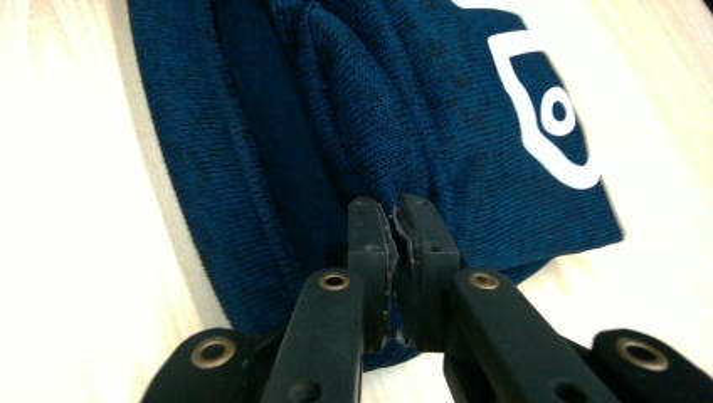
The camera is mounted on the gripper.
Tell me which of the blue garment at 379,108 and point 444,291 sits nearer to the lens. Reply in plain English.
Of point 444,291 and the blue garment at 379,108, the one nearer the lens is point 444,291.
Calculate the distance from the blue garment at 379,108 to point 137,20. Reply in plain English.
A string stretched from the blue garment at 379,108 to point 137,20 would measure 10.0 cm.
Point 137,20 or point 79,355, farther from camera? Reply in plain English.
In terms of distance to the camera, between point 137,20 and point 79,355 the larger belongs to point 137,20.
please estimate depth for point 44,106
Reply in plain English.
The camera sees point 44,106 at a depth of 12.7 cm.
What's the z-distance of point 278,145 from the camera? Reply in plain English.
Along the camera's viewing axis, point 278,145 is 11.5 cm out.
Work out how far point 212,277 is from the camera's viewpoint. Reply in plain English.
In this image, the depth of point 212,277 is roughly 11.0 cm.
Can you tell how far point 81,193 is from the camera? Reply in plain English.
The depth at point 81,193 is 12.2 cm.
